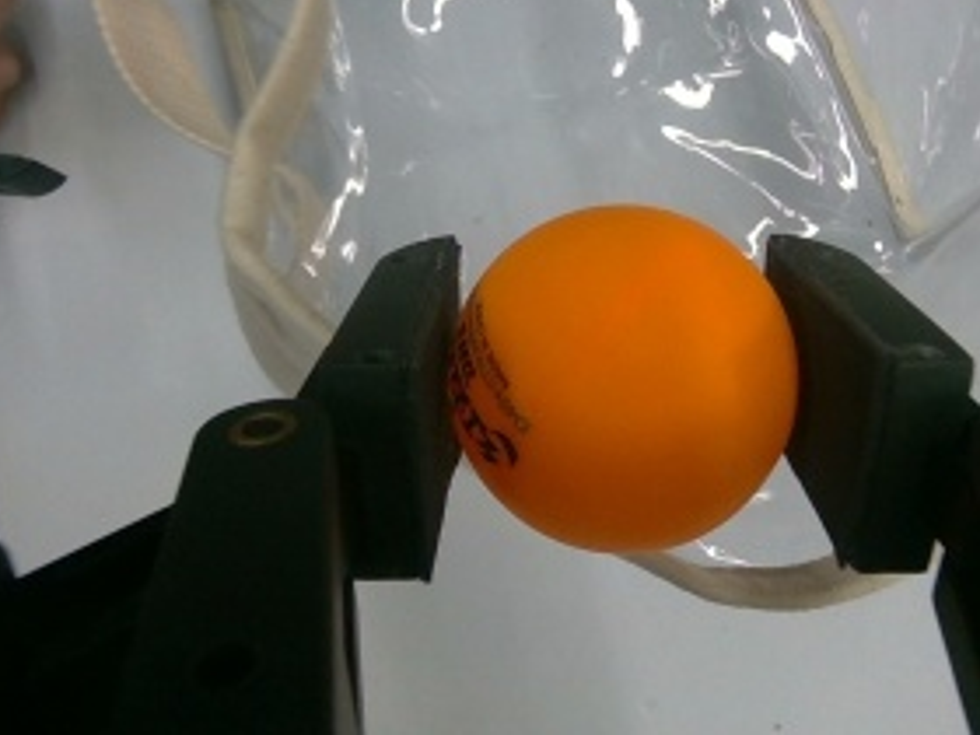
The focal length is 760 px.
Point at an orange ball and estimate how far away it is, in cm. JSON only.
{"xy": [624, 358], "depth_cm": 8.4}
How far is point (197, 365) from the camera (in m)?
0.322
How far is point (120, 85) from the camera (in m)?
0.340
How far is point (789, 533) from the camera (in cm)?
30.1
